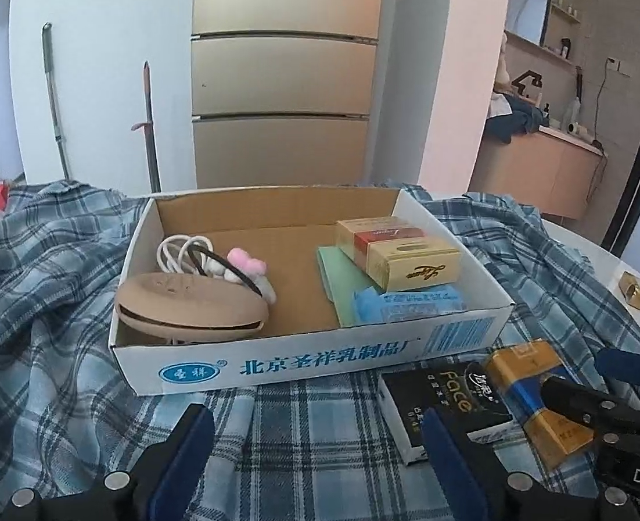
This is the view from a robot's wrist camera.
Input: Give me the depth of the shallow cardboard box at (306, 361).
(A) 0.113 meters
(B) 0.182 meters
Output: (B)
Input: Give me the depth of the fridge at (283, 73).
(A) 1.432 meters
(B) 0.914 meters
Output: (B)
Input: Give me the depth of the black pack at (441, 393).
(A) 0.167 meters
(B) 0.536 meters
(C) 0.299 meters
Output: (A)
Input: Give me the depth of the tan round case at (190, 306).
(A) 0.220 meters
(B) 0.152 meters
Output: (B)
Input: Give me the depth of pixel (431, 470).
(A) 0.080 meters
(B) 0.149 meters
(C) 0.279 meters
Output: (B)
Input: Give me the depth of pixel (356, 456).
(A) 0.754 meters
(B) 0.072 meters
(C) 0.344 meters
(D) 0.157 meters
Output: (D)
